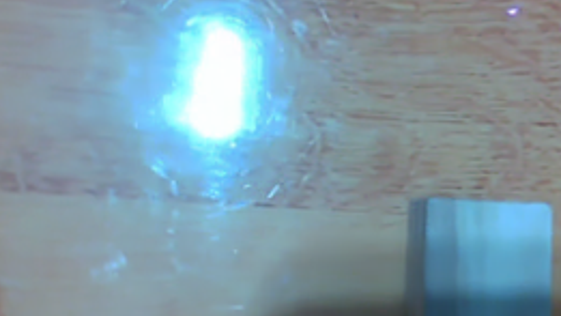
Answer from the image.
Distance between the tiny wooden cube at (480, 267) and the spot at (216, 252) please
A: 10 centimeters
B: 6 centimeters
B: 6 centimeters

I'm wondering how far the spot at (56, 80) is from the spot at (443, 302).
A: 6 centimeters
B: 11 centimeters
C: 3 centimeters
B: 11 centimeters

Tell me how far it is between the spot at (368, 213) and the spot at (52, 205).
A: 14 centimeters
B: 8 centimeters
B: 8 centimeters

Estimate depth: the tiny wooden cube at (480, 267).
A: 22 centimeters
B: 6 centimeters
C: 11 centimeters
A: 22 centimeters

